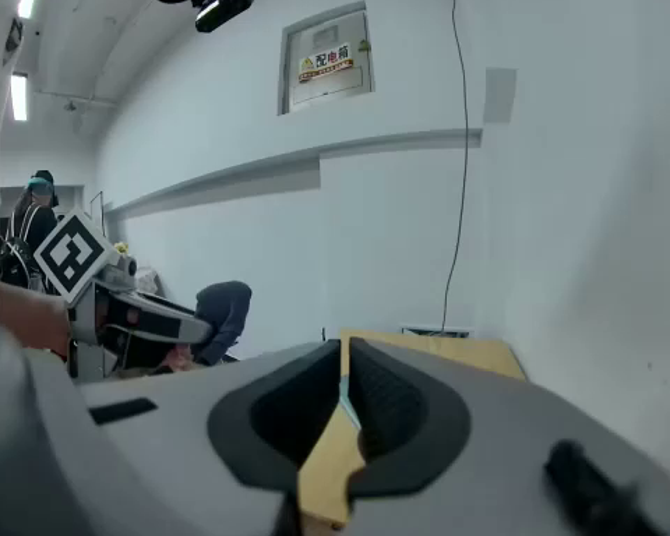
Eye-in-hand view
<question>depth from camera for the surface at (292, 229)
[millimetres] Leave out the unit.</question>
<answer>1116</answer>
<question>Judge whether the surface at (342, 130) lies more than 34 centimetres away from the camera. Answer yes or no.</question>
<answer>yes</answer>
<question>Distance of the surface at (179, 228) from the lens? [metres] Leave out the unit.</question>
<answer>1.513</answer>
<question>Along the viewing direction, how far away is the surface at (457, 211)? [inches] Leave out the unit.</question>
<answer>27.9</answer>
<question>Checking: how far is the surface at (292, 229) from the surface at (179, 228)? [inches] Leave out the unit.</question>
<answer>44.9</answer>
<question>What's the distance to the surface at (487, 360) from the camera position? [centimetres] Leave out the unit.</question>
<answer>55.7</answer>
